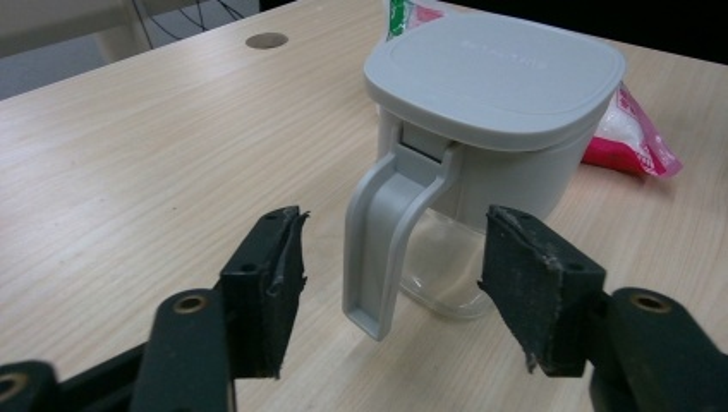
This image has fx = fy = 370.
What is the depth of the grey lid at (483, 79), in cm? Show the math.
Real size ≈ 7.4 cm
Edges: (370, 57), (602, 103)
Size in pixels = √((602 − 370)² + (103 − 57)²) = 237 px
Distance from the camera = focal length × real size / size in pixels = 370 × 7.4 / 237 = 11.6 cm
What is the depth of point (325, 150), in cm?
27.9
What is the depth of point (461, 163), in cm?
11.7
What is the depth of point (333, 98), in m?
0.335
